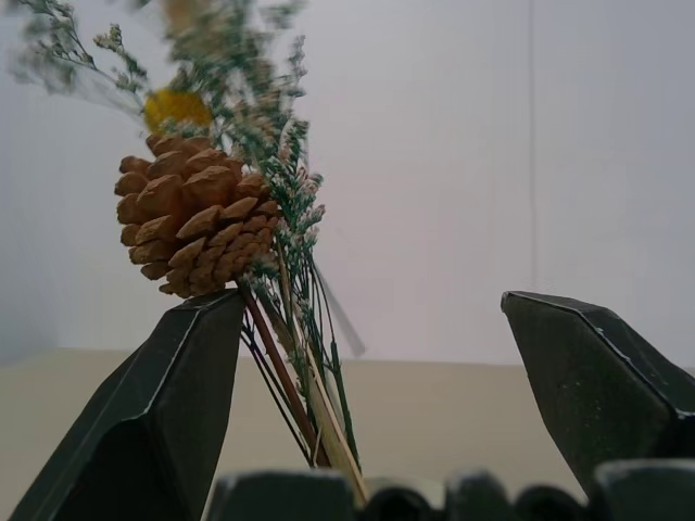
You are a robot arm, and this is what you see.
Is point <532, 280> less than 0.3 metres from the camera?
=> no
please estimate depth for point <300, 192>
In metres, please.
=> About 0.144 metres.
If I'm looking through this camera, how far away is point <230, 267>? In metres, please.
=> 0.109 metres, roughly.
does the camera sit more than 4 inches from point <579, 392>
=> no
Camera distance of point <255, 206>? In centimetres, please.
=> I'd say 11.7 centimetres.
